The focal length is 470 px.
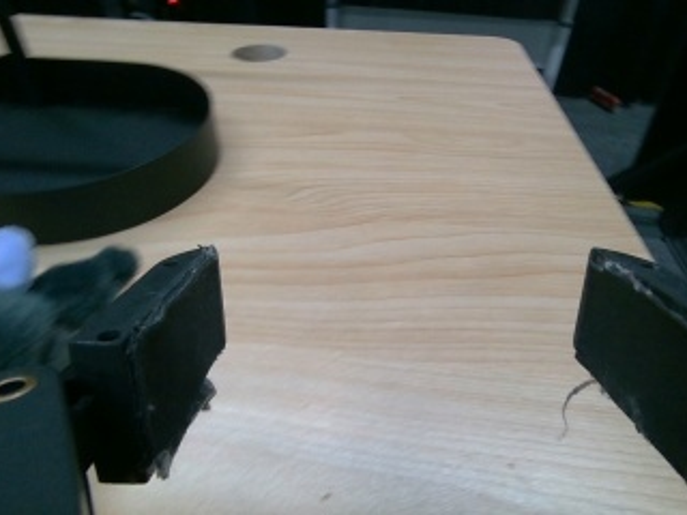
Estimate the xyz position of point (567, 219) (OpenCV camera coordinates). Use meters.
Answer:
(0.116, -0.019, 0.236)

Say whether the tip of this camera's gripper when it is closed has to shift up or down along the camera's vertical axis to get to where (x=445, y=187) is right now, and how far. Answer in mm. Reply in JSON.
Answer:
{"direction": "up", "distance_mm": 45}

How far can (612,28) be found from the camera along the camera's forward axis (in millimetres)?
1506

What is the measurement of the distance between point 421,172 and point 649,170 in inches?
39.64

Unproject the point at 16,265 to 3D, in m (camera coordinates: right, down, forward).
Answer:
(-0.102, 0.002, 0.149)

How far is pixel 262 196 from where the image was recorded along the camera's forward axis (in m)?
0.25

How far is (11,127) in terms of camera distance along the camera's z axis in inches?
12.03

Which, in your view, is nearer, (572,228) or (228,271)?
(228,271)

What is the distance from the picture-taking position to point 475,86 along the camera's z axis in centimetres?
37.0

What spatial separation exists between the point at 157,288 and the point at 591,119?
179.1cm

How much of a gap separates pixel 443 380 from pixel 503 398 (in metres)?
0.02

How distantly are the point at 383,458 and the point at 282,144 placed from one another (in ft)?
0.68

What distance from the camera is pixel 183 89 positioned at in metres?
0.31

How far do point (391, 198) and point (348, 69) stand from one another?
194mm

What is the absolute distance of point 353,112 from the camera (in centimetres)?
33.1

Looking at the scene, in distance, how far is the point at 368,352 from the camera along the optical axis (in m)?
0.17

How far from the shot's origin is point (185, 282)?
0.08 meters

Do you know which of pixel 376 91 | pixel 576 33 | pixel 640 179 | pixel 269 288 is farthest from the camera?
pixel 576 33

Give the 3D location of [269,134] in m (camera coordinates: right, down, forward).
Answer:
(-0.048, -0.081, 0.306)

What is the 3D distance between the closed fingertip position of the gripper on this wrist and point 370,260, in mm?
101

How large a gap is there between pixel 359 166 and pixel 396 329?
0.12 metres

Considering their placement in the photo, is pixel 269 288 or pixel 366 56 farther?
pixel 366 56

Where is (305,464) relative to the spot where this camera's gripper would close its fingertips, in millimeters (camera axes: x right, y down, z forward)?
(-24, 57, 32)

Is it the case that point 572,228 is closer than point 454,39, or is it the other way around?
point 572,228

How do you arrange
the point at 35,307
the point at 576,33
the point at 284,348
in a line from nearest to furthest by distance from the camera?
1. the point at 35,307
2. the point at 284,348
3. the point at 576,33

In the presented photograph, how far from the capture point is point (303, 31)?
0.47 metres

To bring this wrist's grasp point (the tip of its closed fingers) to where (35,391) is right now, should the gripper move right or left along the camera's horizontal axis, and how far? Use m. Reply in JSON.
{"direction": "left", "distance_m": 0.052}
